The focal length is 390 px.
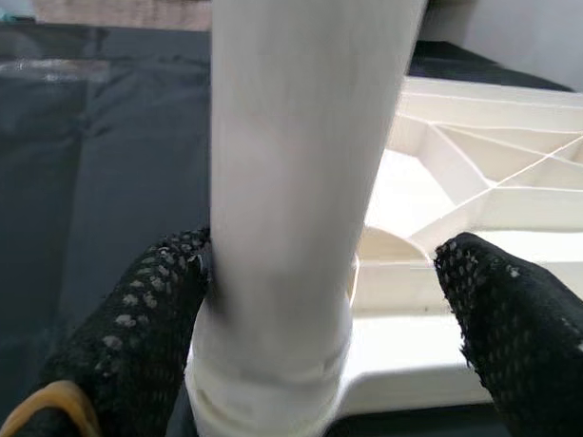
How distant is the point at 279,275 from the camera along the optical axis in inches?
3.25

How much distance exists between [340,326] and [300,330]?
14 millimetres

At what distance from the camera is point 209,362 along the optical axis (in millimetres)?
105

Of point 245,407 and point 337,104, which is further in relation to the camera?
point 245,407

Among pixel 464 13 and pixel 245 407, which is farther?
pixel 464 13

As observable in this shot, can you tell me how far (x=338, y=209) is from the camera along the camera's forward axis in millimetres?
74

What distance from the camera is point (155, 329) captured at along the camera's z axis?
0.064m

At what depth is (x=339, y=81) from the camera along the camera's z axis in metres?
0.062

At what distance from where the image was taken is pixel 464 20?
2.783ft

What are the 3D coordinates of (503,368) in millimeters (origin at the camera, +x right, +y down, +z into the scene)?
(38, 27, 69)

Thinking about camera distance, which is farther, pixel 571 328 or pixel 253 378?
pixel 253 378

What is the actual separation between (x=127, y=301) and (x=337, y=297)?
5.1 centimetres

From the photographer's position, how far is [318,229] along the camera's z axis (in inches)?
2.95

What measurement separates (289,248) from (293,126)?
0.99 inches

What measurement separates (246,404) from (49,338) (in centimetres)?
9.9

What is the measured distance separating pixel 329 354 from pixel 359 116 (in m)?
0.067

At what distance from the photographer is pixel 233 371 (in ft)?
0.336

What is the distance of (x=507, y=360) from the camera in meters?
0.068

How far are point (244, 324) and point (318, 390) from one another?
0.032 meters

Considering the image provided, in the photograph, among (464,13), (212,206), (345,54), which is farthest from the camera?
(464,13)

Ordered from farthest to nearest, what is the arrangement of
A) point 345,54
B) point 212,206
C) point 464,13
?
1. point 464,13
2. point 212,206
3. point 345,54

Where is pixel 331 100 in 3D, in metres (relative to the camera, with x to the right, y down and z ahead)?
(0.007, -0.020, 0.063)

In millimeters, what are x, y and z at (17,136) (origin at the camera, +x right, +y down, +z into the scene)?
(-201, -61, 280)
